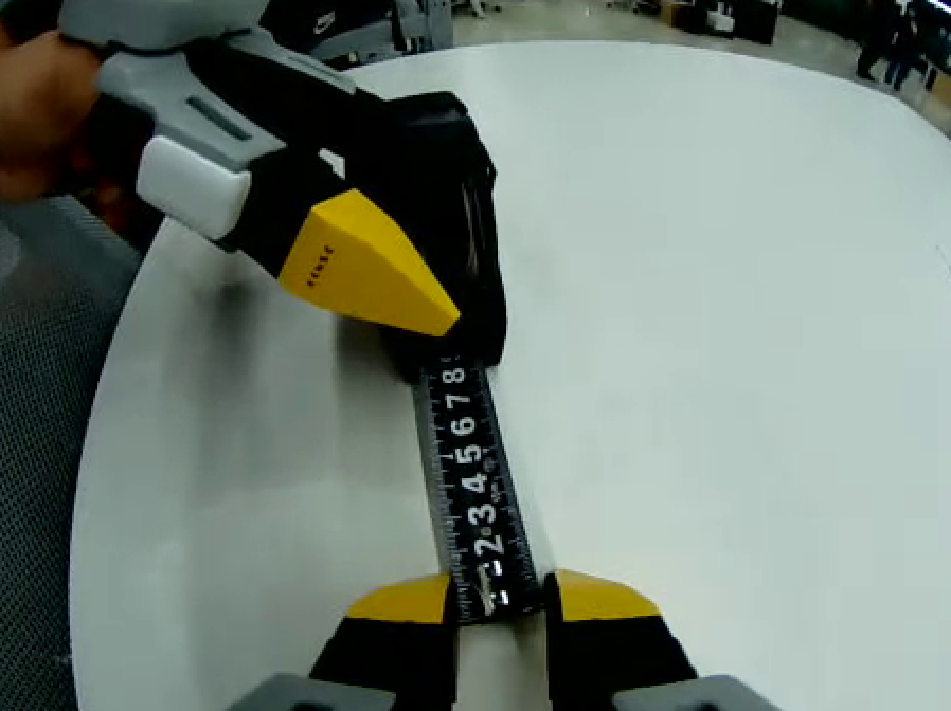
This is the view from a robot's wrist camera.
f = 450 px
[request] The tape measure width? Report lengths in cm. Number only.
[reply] 2.5
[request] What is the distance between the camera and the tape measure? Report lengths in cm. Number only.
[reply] 12.3
